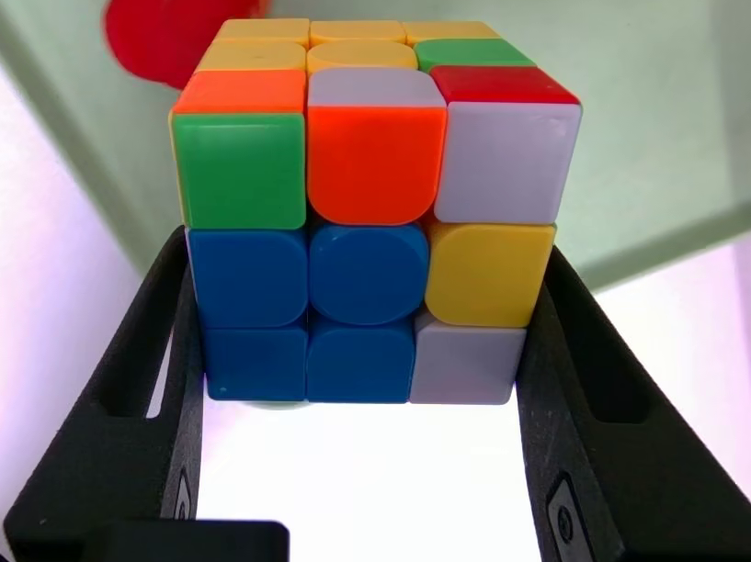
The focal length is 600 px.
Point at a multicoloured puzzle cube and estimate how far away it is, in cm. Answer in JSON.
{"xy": [393, 121], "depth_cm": 8.7}
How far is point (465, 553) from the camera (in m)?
0.33
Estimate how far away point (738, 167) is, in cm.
23.1
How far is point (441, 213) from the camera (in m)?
0.10
